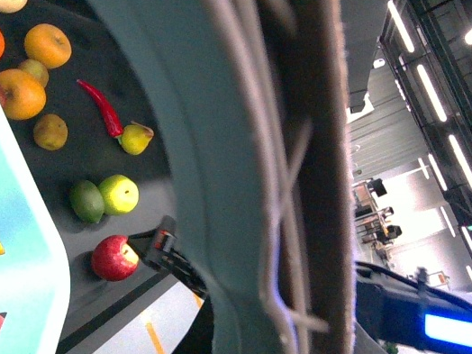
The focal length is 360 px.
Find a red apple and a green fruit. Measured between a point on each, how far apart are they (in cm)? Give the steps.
Red apple: at (114, 259), depth ≈ 59.6 cm
Green fruit: at (86, 200), depth ≈ 61.2 cm
Gap in the image plane ≈ 11.1 cm
Depth gap = 61.2 - 59.6 = 1.6 cm
Distance = sqrt(gap in the image plane^2 + depth gap^2) = sqrt(11.1^2 + 1.6^2) = 11.2 cm
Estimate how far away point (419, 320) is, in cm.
30.4
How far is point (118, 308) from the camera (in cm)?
59.1
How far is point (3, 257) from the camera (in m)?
0.22
